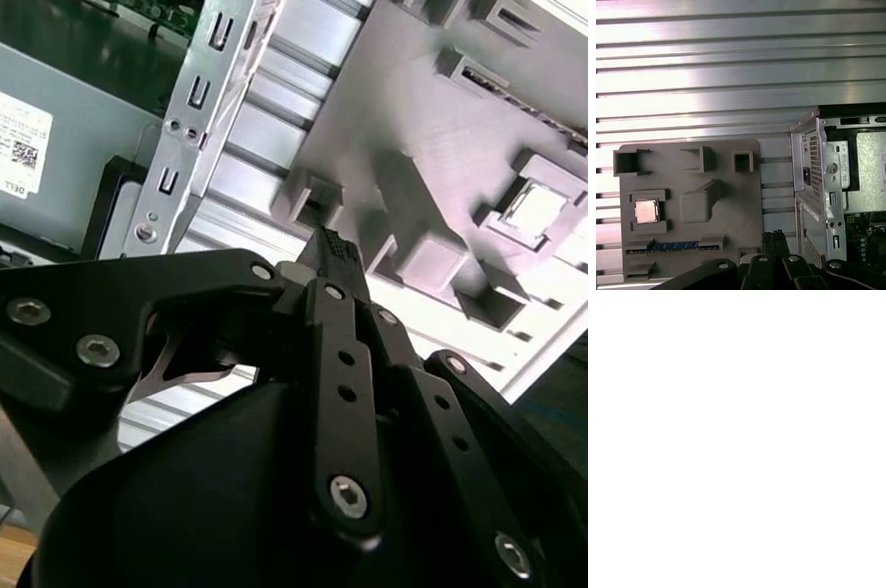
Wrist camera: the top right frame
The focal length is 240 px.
Report the depth value at the tray located at column 729, row 211.
A) 19.1 centimetres B) 37.4 centimetres
B)
How far is the tray located at column 729, row 211 from the spot at column 730, row 111?
A) 15.8 centimetres B) 7.7 centimetres
A)
Is it more than 60 centimetres from the camera to the cpu located at column 647, row 211?
A) Yes B) No
B)
How far off is the spot at column 627, row 129 from whoever took this picture?
A) 39.6 centimetres B) 74.8 centimetres
A)
Estimate how far the spot at column 874, row 101 lies from the cpu located at column 647, row 211 in the physical scene.
A) 22.8 centimetres B) 39.9 centimetres
B)
How far away does the spot at column 730, row 111 sit from the point where this was shot?
A) 38.8 centimetres B) 19.4 centimetres
A)
Let me check the distance from the spot at column 653, row 39 to the spot at column 627, row 129.
A) 15.2 centimetres B) 28.3 centimetres
A)
Let me check the distance from the spot at column 852, row 86 to the spot at column 596, row 204.
A) 28.9 centimetres B) 18.4 centimetres C) 45.4 centimetres
C)
